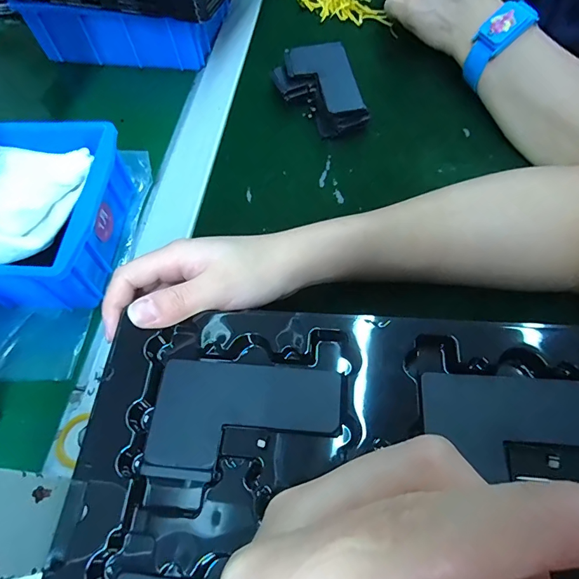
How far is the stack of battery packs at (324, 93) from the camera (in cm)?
39.4
